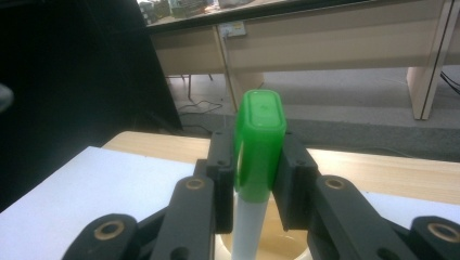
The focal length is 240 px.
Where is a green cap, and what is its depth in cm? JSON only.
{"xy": [260, 120], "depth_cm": 8.2}
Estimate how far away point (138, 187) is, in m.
0.406
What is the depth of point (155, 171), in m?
0.432
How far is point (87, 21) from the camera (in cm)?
105.7
